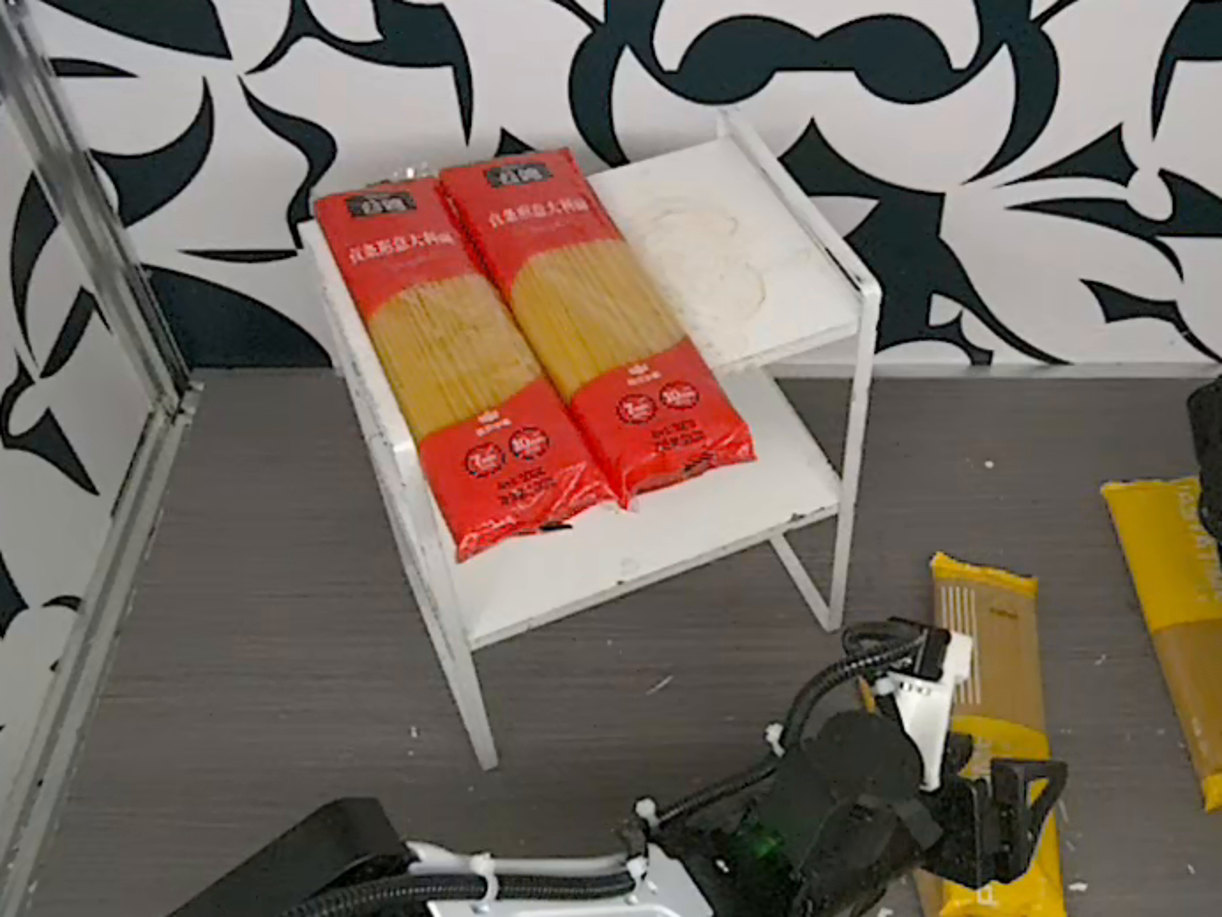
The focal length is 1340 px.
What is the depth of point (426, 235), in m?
0.810
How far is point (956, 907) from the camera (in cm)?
86.4
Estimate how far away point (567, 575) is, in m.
0.899
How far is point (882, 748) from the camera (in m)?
0.670
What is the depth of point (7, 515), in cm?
100.9
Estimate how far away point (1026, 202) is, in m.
1.156
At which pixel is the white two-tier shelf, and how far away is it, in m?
(779, 297), 0.816 m
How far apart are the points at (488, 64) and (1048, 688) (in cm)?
64.9
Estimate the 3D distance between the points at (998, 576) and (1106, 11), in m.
0.445
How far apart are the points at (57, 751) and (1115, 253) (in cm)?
97.4
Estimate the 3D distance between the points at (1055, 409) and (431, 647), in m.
0.650
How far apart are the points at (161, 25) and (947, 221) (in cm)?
64.6
